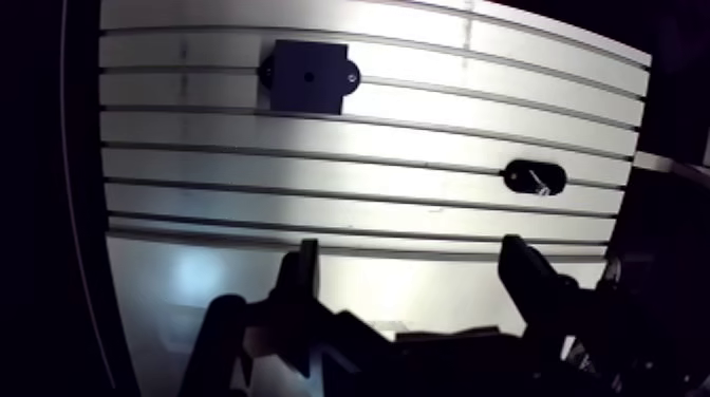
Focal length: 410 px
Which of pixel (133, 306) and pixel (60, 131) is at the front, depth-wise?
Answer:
pixel (60, 131)
